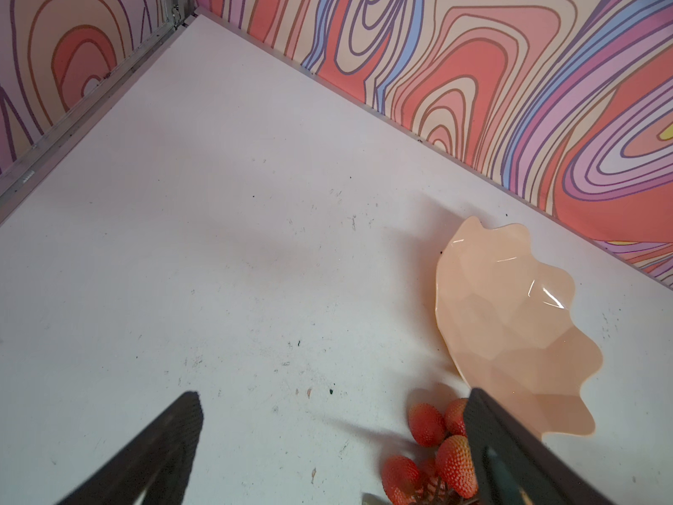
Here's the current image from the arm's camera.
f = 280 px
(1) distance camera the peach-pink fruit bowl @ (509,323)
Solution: 41.5 cm
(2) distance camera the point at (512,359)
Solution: 39.0 cm
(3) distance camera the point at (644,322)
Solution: 57.0 cm
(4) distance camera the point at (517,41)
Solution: 39.4 cm
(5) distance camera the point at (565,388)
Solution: 36.1 cm
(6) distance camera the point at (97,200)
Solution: 27.1 cm
